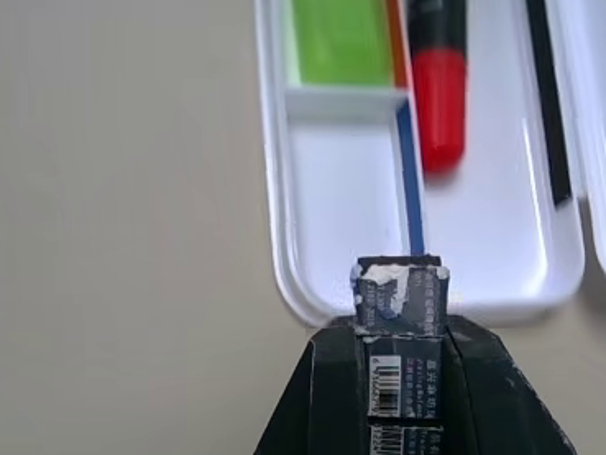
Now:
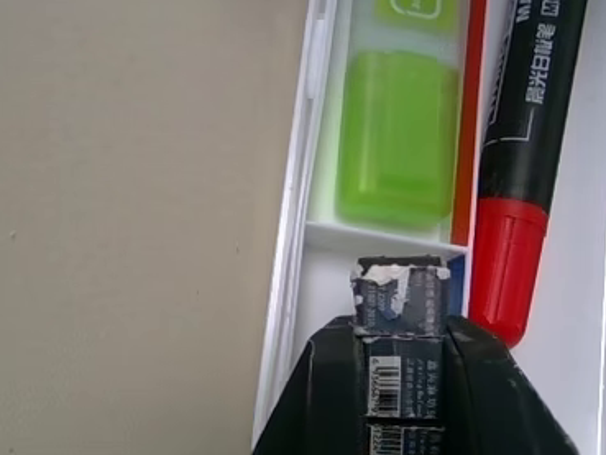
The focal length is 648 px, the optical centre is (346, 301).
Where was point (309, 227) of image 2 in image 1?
[287, 99]
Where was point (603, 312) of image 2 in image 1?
[524, 134]
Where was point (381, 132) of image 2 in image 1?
[327, 14]
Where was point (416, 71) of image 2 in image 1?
out of view
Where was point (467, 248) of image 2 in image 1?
[409, 93]
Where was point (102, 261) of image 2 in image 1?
[130, 147]
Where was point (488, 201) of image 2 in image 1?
[418, 55]
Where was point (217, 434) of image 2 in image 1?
[245, 265]
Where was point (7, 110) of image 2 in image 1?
[31, 42]
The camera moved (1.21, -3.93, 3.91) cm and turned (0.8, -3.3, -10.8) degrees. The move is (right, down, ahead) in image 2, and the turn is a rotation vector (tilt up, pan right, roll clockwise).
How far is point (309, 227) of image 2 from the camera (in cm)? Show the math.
In image 1: (287, 99)
Lens distortion: small
Without the rotation = (287, 99) rotated by (-0.8, 3.3, 10.8) degrees = (362, 105)
Shift in y = 105 − 227 = -122 px
Pixels from centre = 105 − 301 = -196 px
Depth = (focal length × move down − pixels from centre × move ahead) / shift = (648 × (-3.93) − (-196) × 3.91) / (-122) = (-2546.64 − (-766.36)) / (-122) = -1780.28 / (-122) = 14.6 cm
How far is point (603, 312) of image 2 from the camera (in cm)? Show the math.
In image 1: (524, 134)
Lens distortion: small
Without the rotation = (524, 134) rotated by (-0.8, 3.3, 10.8) degrees = (592, 181)
Shift in y = 181 − 312 = -131 px
Pixels from centre = 181 − 301 = -120 px
Depth = (focal length × move down − pixels from centre × move ahead) / shift = (648 × (-3.93) − (-120) × 3.91) / (-131) = (-2546.64 − (-469.2)) / (-131) = -2077.44 / (-131) = 15.9 cm
